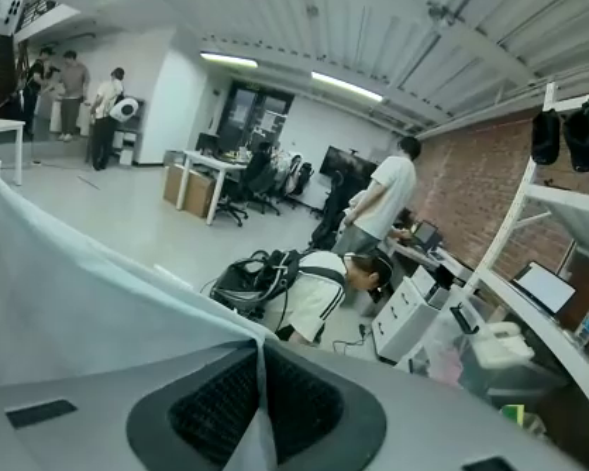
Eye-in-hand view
I'm checking: the surface at (134, 160) further than 5 m from the camera?
A) Yes B) No
B
I'm checking: the surface at (368, 358) further than 2.3 m from the camera?
A) No B) Yes
A
I'm checking: the surface at (262, 178) further than 5 m from the camera?
A) Yes B) No
B
I'm checking: the surface at (405, 155) further than 1.3 m from the camera?
A) Yes B) No
A
I'm checking: the surface at (148, 85) further than 1.8 m from the camera?
A) Yes B) No
A
I'm checking: the surface at (320, 44) further than 2 m from the camera?
A) Yes B) No
A
